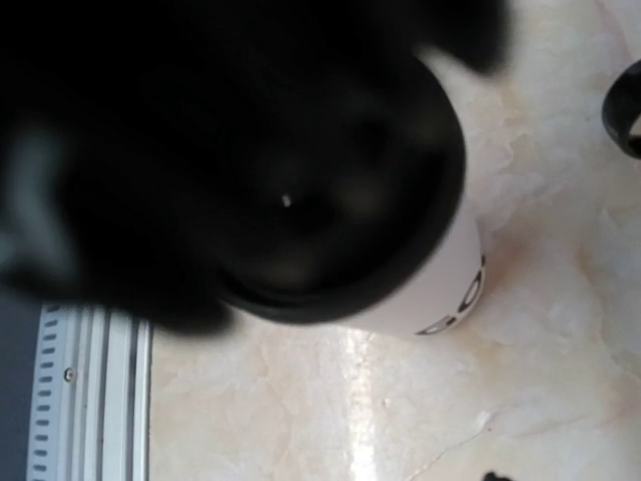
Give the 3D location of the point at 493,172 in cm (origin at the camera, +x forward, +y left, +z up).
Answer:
(23.9, -8.6, 3.3)

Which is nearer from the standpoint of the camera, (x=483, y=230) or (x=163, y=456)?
(x=483, y=230)

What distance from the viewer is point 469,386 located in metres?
0.214

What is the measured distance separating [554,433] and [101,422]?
0.899 ft

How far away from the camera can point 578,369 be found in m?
0.193

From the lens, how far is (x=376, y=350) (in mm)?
240

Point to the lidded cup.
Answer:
(451,286)

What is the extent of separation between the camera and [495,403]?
0.206 m

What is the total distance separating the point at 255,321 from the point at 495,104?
0.564 feet

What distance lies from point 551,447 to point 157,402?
0.221m

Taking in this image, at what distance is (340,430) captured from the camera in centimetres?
23.6

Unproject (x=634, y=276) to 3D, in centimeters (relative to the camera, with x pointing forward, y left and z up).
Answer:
(19.3, -13.3, -1.5)

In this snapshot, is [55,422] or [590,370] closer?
[590,370]

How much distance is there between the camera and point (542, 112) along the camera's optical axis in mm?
235

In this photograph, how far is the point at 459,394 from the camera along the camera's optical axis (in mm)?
215

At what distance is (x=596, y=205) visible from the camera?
0.688 ft

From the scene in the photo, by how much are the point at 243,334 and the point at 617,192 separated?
0.665 feet

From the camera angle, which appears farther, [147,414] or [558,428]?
[147,414]
